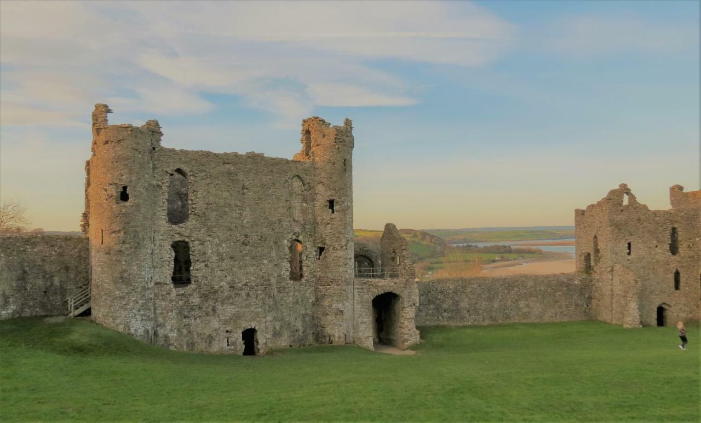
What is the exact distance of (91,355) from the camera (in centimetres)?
2102

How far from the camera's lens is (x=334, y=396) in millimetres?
17609

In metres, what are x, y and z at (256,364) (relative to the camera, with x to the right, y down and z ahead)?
(-3.94, 6.38, 23.86)

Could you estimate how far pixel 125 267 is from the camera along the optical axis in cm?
2409

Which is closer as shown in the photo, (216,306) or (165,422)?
(165,422)

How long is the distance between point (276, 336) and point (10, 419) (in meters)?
15.1

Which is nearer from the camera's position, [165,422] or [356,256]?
[165,422]

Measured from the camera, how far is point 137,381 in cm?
1850

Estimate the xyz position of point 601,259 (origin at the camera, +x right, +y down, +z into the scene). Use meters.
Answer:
(16.59, 3.15, 37.78)

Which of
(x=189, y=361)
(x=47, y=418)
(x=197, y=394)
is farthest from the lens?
(x=189, y=361)

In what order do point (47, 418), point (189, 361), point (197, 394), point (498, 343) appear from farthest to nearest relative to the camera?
point (498, 343)
point (189, 361)
point (197, 394)
point (47, 418)

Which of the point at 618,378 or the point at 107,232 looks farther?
the point at 107,232

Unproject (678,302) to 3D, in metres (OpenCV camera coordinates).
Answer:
(21.39, 5.96, 37.25)

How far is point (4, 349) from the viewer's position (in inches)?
797

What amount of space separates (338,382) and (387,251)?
16.8m

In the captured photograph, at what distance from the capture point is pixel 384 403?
56.1 ft

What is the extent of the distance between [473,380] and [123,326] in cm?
1424

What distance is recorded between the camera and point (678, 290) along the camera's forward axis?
123 ft

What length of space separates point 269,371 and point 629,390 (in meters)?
12.6

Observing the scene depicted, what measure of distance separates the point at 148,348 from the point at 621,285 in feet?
93.4

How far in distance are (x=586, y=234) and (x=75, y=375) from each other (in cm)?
3333

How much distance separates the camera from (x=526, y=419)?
1603 centimetres

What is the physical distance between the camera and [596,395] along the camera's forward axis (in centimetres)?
1841
